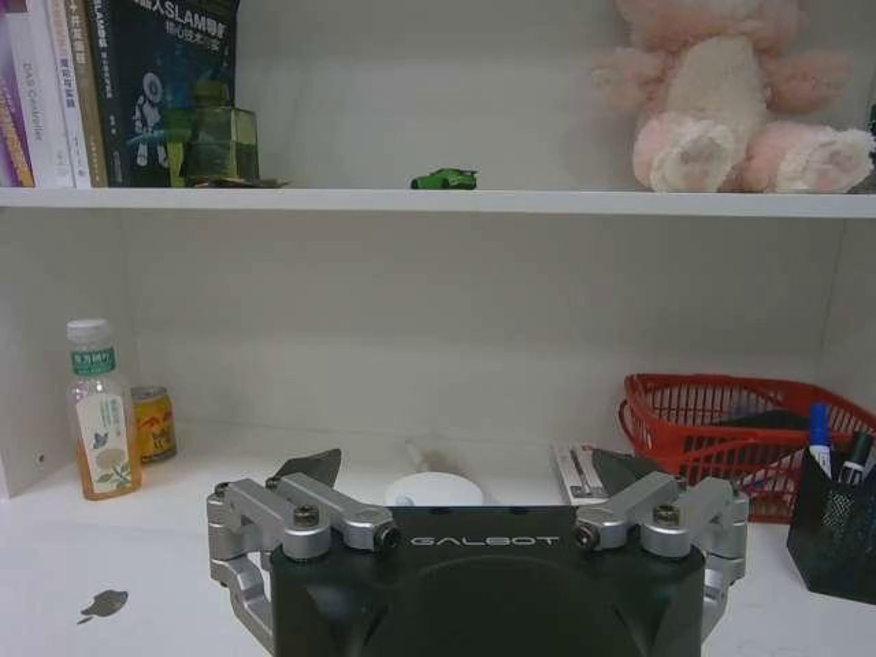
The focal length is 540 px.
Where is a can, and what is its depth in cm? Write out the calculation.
Pixel: (152, 423)
Edge pixels: (151, 387), (158, 460)
Size in pixels = sqrt((158 - 151)**2 + (460 - 387)**2) = 73 px
Actual size ~ 9.6 cm
Depth = focal length * actual size / size in pixels = 540 * 9.6 / 73 = 71.0 cm
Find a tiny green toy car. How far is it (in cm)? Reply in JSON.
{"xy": [445, 179], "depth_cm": 56.3}
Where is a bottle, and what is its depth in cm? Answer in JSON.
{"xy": [100, 426], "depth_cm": 59.2}
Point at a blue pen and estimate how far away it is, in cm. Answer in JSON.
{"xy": [820, 426], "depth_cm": 51.0}
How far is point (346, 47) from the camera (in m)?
0.672
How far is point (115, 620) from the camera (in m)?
0.425
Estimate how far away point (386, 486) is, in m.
0.651
